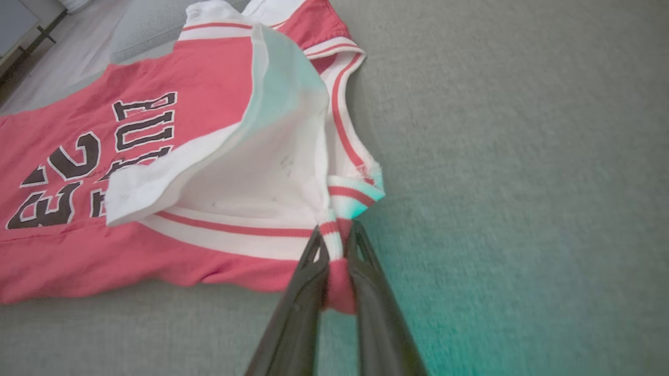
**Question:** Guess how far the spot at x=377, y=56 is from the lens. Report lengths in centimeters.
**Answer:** Estimated at 18.5 centimeters.

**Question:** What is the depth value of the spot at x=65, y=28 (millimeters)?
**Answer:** It's roughly 2107 millimeters from the lens.

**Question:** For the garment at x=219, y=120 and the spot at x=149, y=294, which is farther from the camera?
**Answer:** It would be the garment at x=219, y=120.

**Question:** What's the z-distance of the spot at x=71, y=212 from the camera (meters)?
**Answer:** That's 0.175 meters.

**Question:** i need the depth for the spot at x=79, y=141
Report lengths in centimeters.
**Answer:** Somewhere near 21.0 centimeters.

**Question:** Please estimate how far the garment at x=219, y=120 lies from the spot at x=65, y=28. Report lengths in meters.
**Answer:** The distance is about 3.386 meters.

